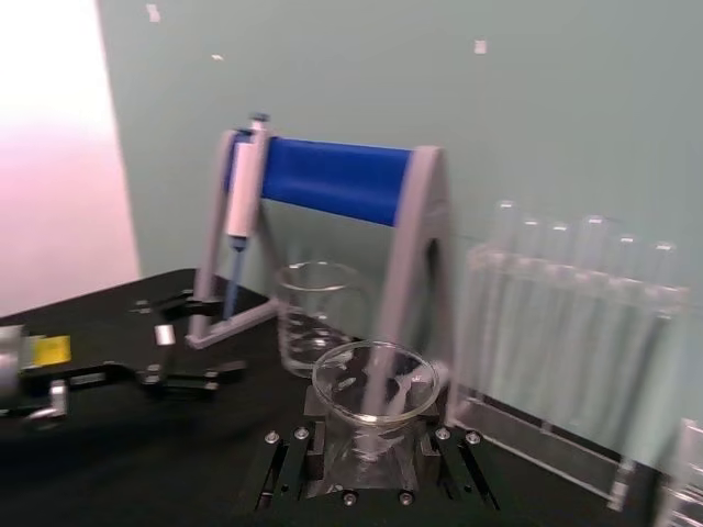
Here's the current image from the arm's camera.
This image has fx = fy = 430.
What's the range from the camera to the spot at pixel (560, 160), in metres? Around 0.377 metres.
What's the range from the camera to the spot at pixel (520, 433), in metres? Around 0.422 metres.
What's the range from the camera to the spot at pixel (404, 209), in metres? Around 0.367 metres.
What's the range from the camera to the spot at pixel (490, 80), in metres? Around 0.399 metres.
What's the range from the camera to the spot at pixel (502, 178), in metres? Around 0.414 metres.
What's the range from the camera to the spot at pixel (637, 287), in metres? Around 0.319 metres.
